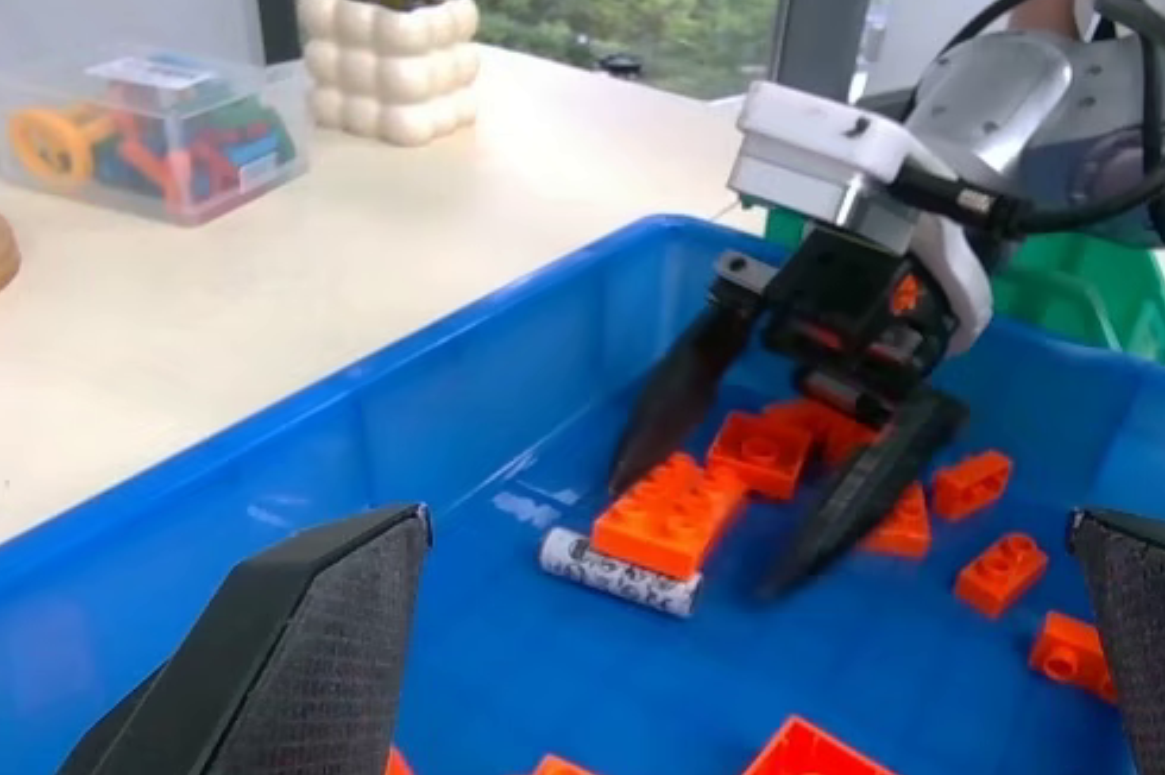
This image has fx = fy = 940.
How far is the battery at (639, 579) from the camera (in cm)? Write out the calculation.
Physical size ≈ 4.7 cm
Opposite edges: (540, 546), (693, 598)
Apparent size = √((693 - 540)² + (598 - 546)²) = 162 px
Distance = focal length · physical size / apparent size = 940 · 4.7 / 162 = 27.3 cm
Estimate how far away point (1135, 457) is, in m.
0.313
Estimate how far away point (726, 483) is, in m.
0.295
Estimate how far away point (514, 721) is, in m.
0.233
